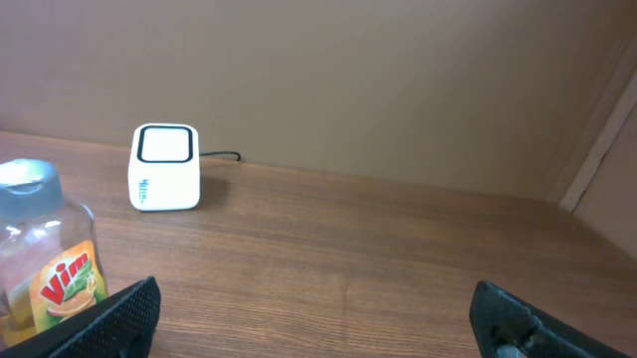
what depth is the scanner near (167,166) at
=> Around 17.3 in.
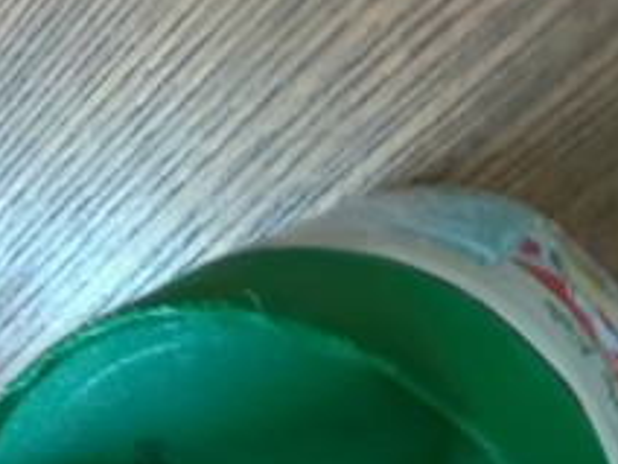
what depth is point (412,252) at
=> Around 4.0 in.
